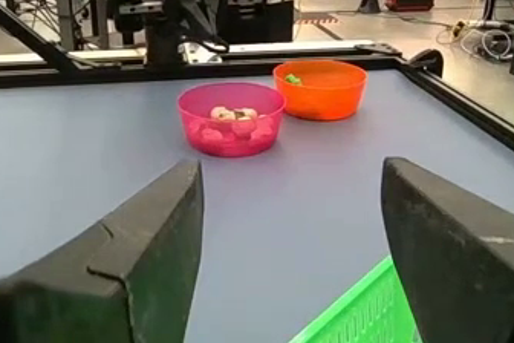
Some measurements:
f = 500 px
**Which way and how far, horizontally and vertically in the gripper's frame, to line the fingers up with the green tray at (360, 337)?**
right 50 mm, then down 148 mm

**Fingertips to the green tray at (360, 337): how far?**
188 mm

